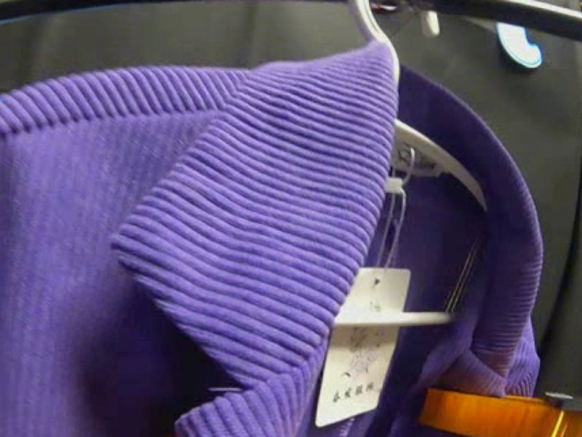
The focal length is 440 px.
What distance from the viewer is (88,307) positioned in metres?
0.110

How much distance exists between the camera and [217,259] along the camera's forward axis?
3.68 inches

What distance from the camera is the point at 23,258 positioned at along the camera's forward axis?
101mm

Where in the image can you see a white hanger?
(437, 159)

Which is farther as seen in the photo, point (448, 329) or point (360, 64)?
point (448, 329)

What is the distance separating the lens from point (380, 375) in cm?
21.9

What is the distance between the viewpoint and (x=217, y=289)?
0.091 meters

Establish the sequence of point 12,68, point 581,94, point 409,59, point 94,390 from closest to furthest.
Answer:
point 94,390, point 12,68, point 409,59, point 581,94

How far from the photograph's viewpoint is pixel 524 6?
0.546ft

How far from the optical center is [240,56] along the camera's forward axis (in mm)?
663

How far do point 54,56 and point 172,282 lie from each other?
66.9 cm

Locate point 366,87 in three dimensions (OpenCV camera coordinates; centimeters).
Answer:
(2.5, -4.7, 13.2)

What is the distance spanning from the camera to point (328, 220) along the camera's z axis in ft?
0.348

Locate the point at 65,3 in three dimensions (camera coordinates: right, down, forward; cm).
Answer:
(-12.3, -14.0, 19.4)

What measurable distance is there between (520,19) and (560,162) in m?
0.871

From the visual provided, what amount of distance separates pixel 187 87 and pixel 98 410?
4.58 inches

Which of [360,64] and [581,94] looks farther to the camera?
[581,94]

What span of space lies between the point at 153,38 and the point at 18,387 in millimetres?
665
